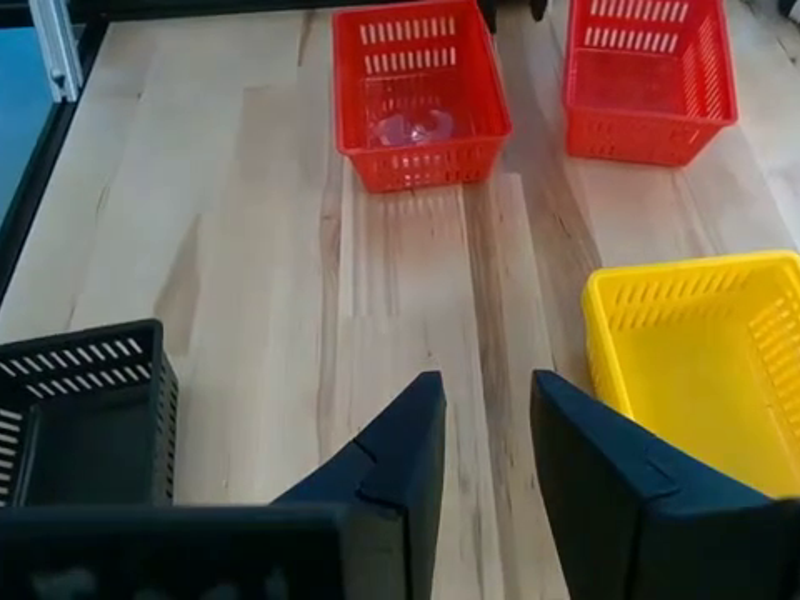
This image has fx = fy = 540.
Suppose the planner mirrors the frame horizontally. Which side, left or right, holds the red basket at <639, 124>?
Left.

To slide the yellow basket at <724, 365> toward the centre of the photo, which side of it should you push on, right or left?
Right.

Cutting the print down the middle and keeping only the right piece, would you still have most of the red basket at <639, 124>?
Yes.

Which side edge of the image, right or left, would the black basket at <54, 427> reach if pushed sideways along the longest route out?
Right.

